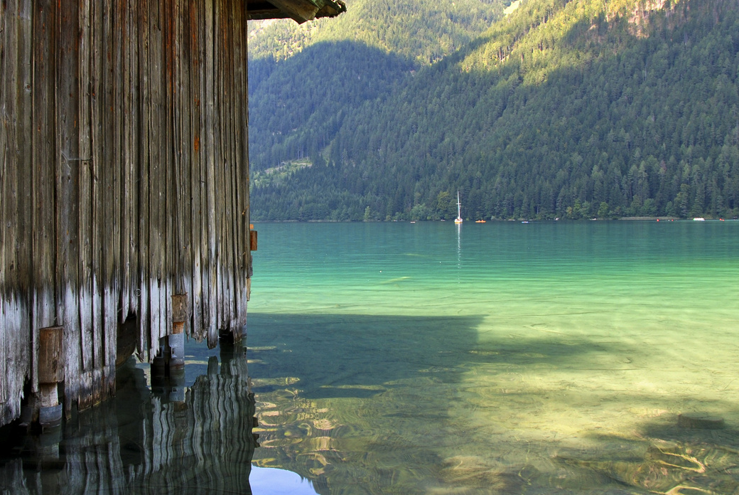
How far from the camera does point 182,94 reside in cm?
799

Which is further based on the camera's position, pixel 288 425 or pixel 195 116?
pixel 195 116

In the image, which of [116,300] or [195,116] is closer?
[116,300]

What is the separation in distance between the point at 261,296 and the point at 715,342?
1056cm

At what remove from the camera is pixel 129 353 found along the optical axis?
8222mm

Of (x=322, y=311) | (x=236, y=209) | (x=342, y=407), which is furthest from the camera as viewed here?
(x=322, y=311)

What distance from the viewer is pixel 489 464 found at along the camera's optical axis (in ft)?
19.3

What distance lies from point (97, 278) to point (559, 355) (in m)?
6.66

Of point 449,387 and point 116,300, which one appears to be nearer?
point 116,300

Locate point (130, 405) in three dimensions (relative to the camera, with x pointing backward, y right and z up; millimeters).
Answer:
(-7679, -2350, -1552)

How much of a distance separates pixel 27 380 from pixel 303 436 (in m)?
2.30

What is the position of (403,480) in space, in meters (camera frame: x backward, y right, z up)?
(-5.54, 0.23, -1.62)

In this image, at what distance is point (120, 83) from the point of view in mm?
6688

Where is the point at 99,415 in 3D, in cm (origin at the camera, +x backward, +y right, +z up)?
(-687, -238, -148)

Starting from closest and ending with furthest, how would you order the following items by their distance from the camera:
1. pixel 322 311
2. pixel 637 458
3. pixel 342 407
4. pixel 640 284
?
pixel 637 458 < pixel 342 407 < pixel 322 311 < pixel 640 284

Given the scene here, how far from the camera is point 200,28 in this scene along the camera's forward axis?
8482mm

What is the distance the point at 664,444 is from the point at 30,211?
5141 millimetres

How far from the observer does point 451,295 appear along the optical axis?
19.6 meters

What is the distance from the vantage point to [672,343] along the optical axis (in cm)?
1184

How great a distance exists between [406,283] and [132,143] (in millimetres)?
16692

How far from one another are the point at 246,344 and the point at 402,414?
4595 millimetres

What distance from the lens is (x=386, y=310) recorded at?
16.4 meters

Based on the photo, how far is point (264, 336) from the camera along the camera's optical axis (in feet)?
41.4
